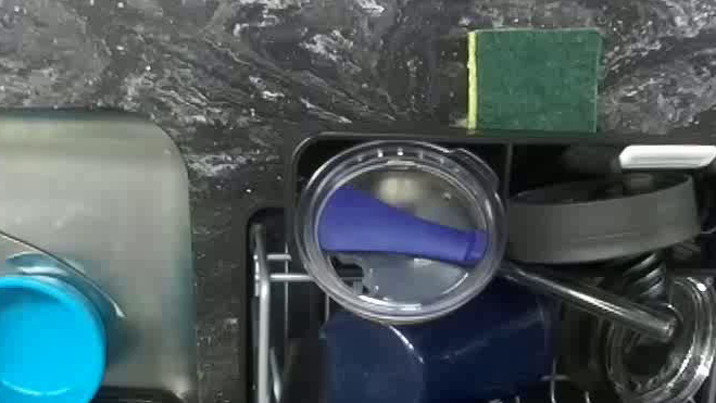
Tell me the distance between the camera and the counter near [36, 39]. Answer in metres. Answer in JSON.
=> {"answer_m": 0.473}
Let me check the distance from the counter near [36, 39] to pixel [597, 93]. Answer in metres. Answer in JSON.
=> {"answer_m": 0.333}
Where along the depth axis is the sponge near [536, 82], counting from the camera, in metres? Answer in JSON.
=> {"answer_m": 0.496}
